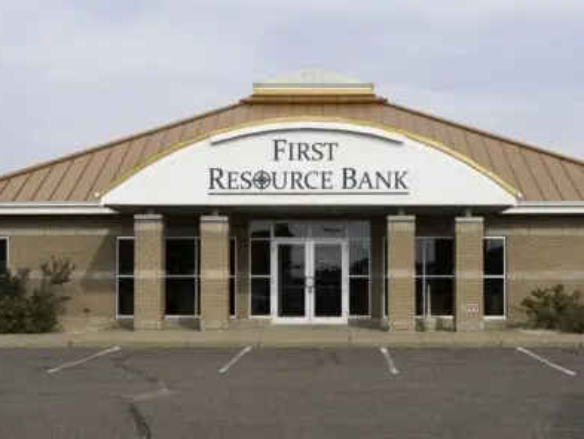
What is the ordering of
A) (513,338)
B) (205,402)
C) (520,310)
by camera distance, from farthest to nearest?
1. (520,310)
2. (513,338)
3. (205,402)

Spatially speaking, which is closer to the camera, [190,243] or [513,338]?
[513,338]

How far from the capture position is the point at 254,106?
35.1m

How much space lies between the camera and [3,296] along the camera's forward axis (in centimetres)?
2720

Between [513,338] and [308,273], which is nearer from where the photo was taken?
[513,338]

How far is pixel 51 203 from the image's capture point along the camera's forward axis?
2890cm

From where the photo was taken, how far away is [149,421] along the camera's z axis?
35.7 ft

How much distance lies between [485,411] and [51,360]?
9.93 meters

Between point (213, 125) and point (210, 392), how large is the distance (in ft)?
67.3

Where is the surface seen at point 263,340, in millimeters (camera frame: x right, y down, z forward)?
(-583, 2602, 23159)

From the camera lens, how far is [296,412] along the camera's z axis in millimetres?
11406

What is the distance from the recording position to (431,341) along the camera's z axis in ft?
74.7

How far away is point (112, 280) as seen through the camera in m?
29.3

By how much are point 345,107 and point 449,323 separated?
1004cm

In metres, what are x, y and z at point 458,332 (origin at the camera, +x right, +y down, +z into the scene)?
(4.08, 2.78, 25.80)

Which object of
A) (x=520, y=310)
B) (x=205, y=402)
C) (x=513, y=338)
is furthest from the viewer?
(x=520, y=310)

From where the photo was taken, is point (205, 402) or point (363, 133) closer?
point (205, 402)

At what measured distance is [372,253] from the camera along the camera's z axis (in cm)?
2890

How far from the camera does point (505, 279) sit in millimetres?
27965

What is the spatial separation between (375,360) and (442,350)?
3124 millimetres

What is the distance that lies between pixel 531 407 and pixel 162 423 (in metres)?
4.02

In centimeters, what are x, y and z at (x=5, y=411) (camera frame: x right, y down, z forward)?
(-305, 207, 1190)

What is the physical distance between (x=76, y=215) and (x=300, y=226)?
5.92 metres
